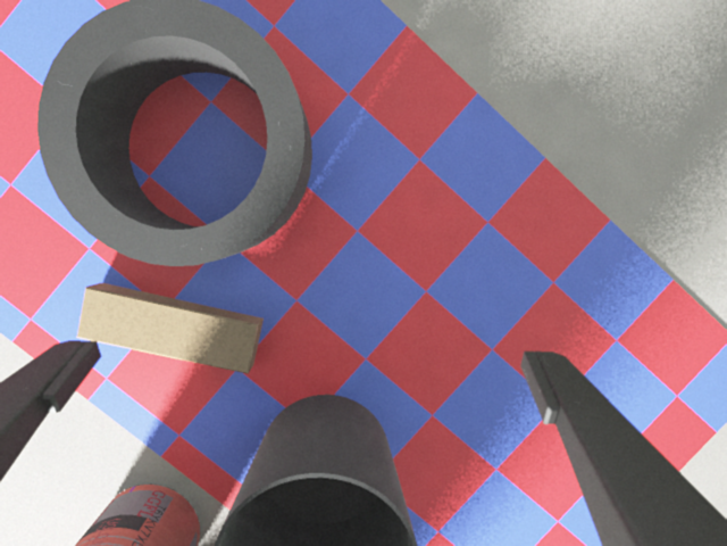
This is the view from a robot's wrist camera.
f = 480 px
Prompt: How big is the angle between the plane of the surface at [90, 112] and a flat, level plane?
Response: 90 degrees.

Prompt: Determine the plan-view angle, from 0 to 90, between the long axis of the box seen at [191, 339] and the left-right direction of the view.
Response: 13 degrees.

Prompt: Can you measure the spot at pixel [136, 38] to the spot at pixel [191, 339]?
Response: 13.3 centimetres.

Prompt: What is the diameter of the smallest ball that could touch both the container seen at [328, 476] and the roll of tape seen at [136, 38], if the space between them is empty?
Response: 8.2 centimetres.

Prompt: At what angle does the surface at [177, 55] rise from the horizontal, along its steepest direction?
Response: 90 degrees.

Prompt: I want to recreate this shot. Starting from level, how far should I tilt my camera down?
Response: 83 degrees.

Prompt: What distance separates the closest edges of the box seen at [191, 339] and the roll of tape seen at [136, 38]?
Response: 2.4 centimetres.

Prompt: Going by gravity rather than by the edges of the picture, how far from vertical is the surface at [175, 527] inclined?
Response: 0 degrees.

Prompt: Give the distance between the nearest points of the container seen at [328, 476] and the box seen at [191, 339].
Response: 2.8 centimetres.

